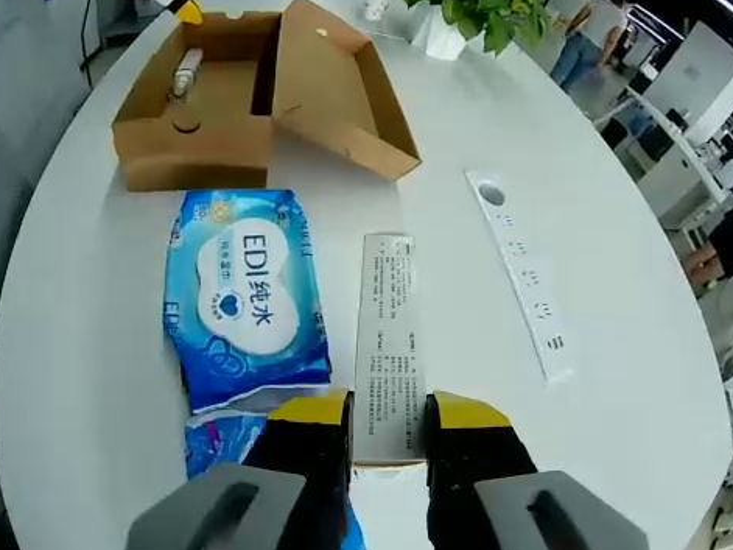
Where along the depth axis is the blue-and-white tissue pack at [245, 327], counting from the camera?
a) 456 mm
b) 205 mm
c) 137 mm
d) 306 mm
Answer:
b)
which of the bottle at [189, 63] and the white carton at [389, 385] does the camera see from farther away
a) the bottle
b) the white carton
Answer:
a)
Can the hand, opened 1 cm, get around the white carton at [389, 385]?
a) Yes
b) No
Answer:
b)
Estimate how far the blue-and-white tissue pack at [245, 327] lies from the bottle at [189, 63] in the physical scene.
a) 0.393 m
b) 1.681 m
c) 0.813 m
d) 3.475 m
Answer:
a)
